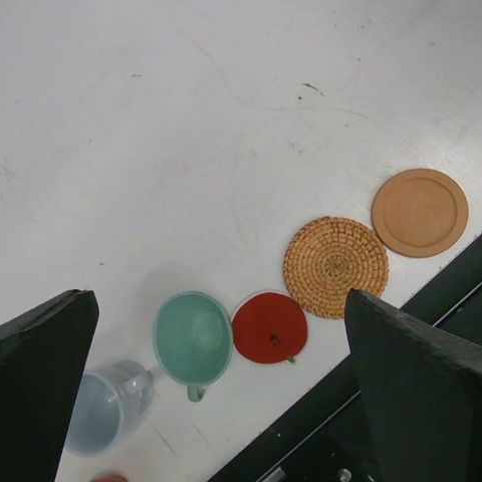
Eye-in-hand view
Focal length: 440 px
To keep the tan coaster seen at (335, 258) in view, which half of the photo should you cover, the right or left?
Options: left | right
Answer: left
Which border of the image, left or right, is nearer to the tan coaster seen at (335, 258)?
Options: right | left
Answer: right
